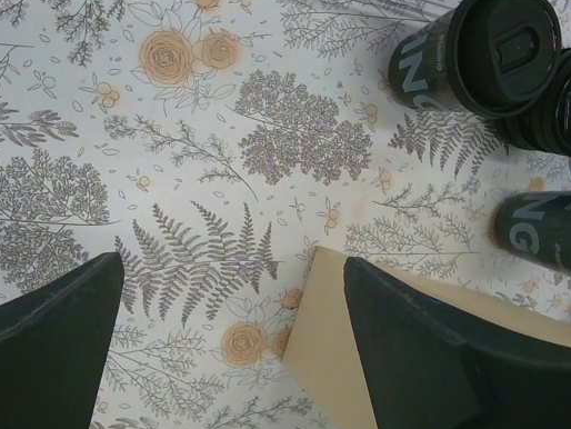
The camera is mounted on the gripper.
1. If I add a logo on one half, which half keeps it off the black cup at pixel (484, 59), left or right?
(A) right
(B) left
B
2. Should the camera swing left or right to carry the ringed black lid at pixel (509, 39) away from the centre of the view?
(A) left
(B) right
A
3. From the camera's view, which side of the ringed black lid, left or right, is nearer to the gripper?
(A) right
(B) left
B
